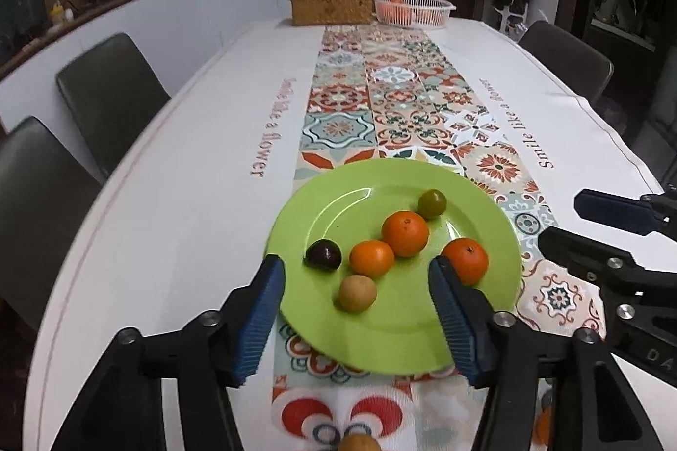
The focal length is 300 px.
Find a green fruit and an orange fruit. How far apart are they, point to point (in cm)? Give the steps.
Green fruit: pixel (432, 203), depth ≈ 27.1 cm
Orange fruit: pixel (404, 230), depth ≈ 23.7 cm
Gap across the image ≈ 3.6 cm
Depth gap = 27.1 − 23.7 = 3.4 cm
Total distance = √(gap across the image² + depth gap²) = √(3.6² + 3.4²) = 5.0 cm
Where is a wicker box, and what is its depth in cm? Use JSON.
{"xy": [342, 7], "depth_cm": 80.5}
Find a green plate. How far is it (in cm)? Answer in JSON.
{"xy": [345, 206], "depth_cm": 29.2}
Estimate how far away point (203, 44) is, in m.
1.399
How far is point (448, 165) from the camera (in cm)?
34.8
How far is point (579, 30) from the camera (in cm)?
132.0
